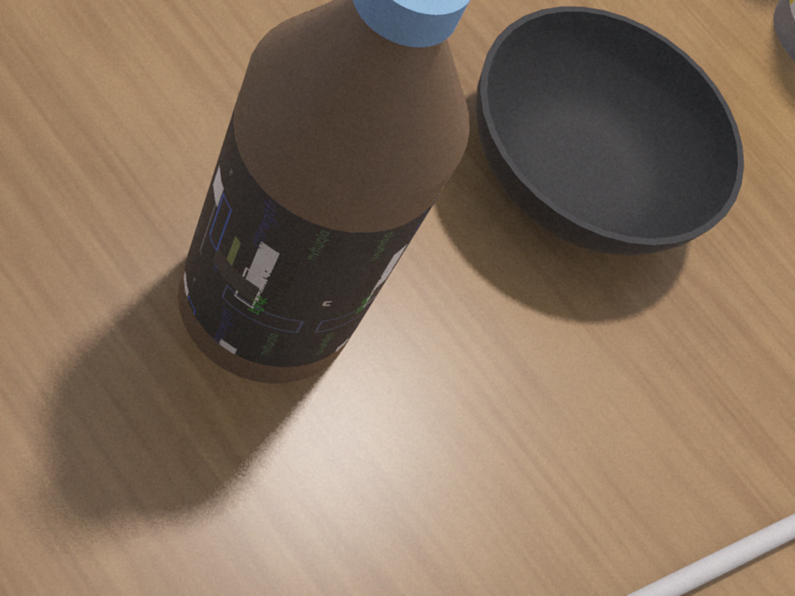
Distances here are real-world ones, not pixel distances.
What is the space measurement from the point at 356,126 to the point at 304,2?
9.23 inches

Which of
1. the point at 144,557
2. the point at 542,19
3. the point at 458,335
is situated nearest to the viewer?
the point at 144,557

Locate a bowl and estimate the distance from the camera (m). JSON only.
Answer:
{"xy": [607, 132], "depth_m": 0.558}

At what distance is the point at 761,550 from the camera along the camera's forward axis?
0.47 m

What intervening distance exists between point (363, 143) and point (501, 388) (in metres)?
0.18

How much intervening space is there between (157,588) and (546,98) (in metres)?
0.28

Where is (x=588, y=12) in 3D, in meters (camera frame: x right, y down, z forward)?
(0.086, -0.128, 0.536)

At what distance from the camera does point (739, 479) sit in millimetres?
495

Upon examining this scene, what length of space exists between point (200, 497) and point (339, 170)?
0.15 meters

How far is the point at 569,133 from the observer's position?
0.55 meters

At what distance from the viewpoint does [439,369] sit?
0.47 meters

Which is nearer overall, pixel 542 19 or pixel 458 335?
pixel 458 335

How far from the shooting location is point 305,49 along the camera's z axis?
33.2 centimetres

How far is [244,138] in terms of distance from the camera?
1.153ft

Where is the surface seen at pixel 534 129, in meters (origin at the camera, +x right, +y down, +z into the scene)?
(0.063, -0.077, 0.545)

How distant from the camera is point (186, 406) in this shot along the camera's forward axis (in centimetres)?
43.5

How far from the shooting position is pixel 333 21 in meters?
0.33

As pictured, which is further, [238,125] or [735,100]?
[735,100]
